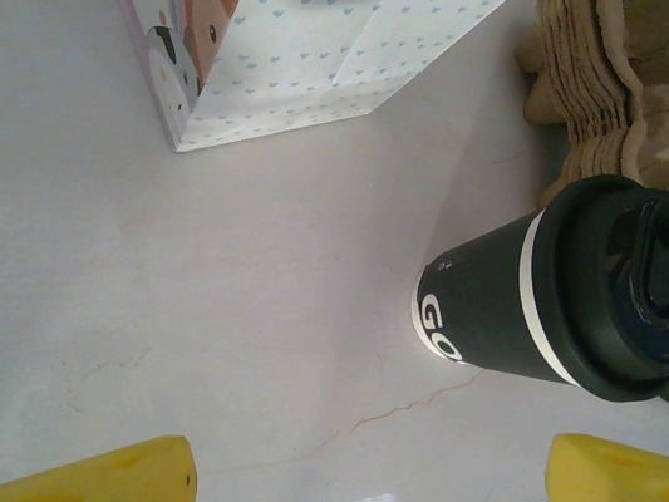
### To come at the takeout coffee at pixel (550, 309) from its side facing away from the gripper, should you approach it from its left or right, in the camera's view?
right

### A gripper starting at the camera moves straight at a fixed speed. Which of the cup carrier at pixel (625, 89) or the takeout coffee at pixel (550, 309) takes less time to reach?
the takeout coffee

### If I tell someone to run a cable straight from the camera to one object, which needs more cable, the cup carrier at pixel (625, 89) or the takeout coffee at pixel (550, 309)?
the cup carrier

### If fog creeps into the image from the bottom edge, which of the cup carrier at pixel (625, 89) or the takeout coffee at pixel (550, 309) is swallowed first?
the takeout coffee

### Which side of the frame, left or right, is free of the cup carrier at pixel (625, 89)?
left

